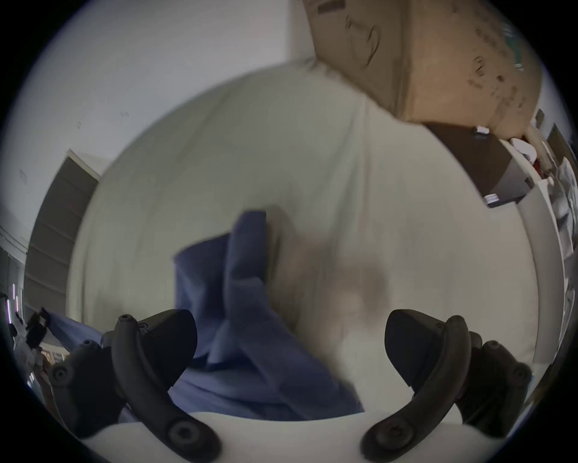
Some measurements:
Depth-wise, the spot at pixel column 376, row 112 exceeds the spot at pixel column 175, row 253 by 3.5 cm.
The depth gap between the spot at pixel column 399, row 207 and the farther spot at pixel column 343, row 167 is 2.9 cm.
The direct distance between the spot at pixel column 281, row 269 and the spot at pixel column 399, row 207 works out to 11.7 cm.
The spot at pixel column 212, row 221 sits 16.5 cm from the camera.
The distance from the camera to the spot at pixel column 281, row 269 is 13.1 cm.
